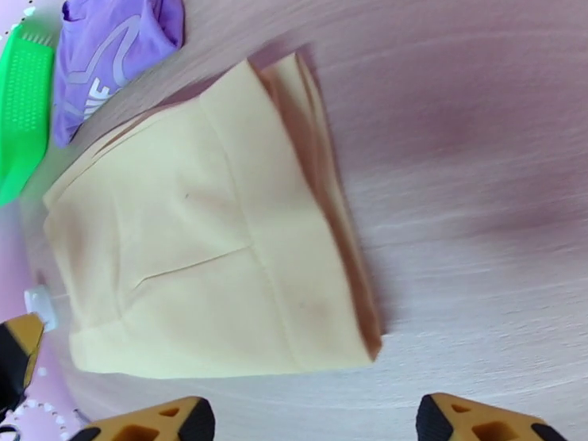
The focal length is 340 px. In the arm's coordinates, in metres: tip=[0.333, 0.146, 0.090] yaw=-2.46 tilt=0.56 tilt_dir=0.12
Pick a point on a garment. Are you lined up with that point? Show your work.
Garment: at (111, 39)
Where the gripper would land: (393, 318)
Offset right in the picture ≈ -0.208 m
Offset up in the picture ≈ 0.199 m
Picture right, in the arm's axes = (cos(yaw), sin(yaw)) = (cos(-2.46), sin(-2.46)) = (-0.777, -0.630)
Picture up, in the arm's axes = (-sin(yaw), cos(yaw)) = (0.630, -0.777)
Move = offset right × picture right + offset up × picture up = -0.208 × (-0.777, -0.630) + 0.199 × (0.630, -0.777) = (0.287, -0.024) m
New position = tip + move = (0.333, 0.146) + (0.287, -0.024) = (0.620, 0.122) m
Distance to move = √(0.287² + (-0.024)²) = 0.288 m
Lined up (within 0.02 m)? 0.288 ≥ 0.02, so no
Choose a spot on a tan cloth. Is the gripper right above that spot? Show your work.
Tan cloth: at (199, 232)
Where the gripper would land: (393, 318)
Offset right in the picture ≈ -0.119 m
Offset up in the picture ≈ 0.039 m
Picture right, in the arm's axes = (cos(yaw), sin(yaw)) = (cos(-2.46), sin(-2.46)) = (-0.777, -0.630)
Picture up, in the arm's axes = (-sin(yaw), cos(yaw)) = (0.630, -0.777)
Move = offset right × picture right + offset up × picture up = -0.119 × (-0.777, -0.630) + 0.039 × (0.630, -0.777) = (0.117, 0.045) m
New position = tip + move = (0.333, 0.146) + (0.117, 0.045) = (0.450, 0.191) m
Distance to move = √(0.117² + 0.045²) = 0.125 m
Lined up (within 0.02 m)? 0.125 ≥ 0.02, so no
